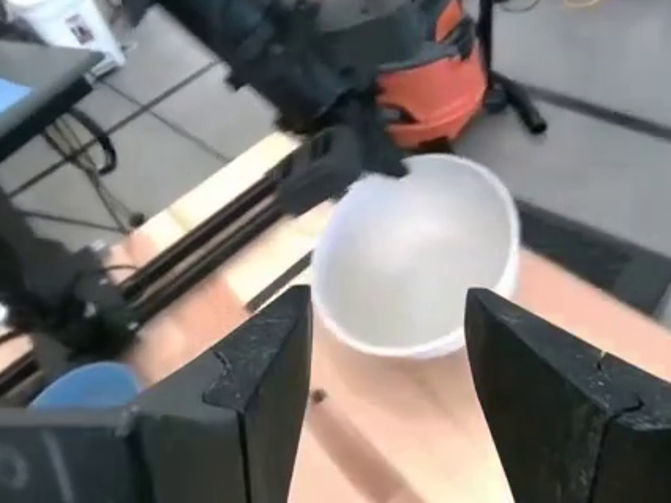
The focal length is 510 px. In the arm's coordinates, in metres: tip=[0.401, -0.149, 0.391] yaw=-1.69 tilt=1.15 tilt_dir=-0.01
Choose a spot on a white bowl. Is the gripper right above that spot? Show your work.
White bowl: pixel (416, 257)
Spot straight below the gripper: below the image
Offset right in the image ≈ -0.008 m
Offset up in the image ≈ 0.215 m
Image right, in the arm's axes = (cos(yaw), sin(yaw)) = (cos(-1.69), sin(-1.69)) = (-0.119, -0.993)
Image up, in the arm's axes = (-sin(yaw), cos(yaw)) = (0.993, -0.119)
Move = offset right × image right + offset up × image up = -0.008 × (-0.119, -0.993) + 0.215 × (0.993, -0.119) = (0.214, -0.018) m
Goal = tip + move = (0.401, -0.149) + (0.214, -0.018) = (0.615, -0.167) m
Distance to move = √(0.214² + (-0.018)²) = 0.215 m
Lined up (within 0.02 m)? 0.215 ≥ 0.02, so no
